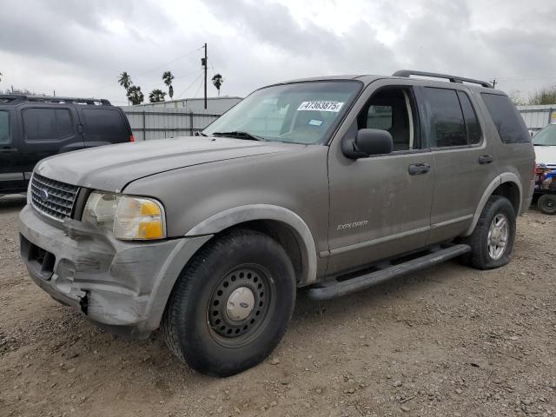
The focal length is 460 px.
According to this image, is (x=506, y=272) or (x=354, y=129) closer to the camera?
(x=354, y=129)

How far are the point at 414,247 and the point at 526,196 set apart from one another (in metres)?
2.15

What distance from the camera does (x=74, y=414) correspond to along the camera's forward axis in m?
2.46

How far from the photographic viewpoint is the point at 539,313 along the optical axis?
3877mm

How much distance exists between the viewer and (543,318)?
3777 millimetres

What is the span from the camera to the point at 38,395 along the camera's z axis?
2615mm

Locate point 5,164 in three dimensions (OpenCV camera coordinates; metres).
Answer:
(-4.73, -0.76, 8.04)

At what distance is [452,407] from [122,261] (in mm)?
1953

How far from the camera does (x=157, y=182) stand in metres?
2.43

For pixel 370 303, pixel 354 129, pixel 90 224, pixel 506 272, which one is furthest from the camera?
pixel 506 272

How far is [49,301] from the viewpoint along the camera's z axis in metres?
3.88

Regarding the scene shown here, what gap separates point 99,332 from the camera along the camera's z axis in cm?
336

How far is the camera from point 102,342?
10.6 feet

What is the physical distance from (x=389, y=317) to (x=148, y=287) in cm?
215

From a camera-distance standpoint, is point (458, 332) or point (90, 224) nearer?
point (90, 224)

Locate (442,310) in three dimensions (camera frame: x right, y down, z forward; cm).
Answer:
(139, 86, 390)

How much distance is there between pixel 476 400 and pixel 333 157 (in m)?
1.71

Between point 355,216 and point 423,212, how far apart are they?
0.88 meters

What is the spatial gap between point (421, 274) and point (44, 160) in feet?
12.0

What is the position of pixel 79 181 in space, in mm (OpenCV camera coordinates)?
(-1101, -152, 2568)

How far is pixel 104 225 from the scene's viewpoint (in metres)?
2.43

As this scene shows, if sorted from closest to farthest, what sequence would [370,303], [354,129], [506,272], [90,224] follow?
[90,224]
[354,129]
[370,303]
[506,272]

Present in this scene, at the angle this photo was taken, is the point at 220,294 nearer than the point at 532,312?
Yes
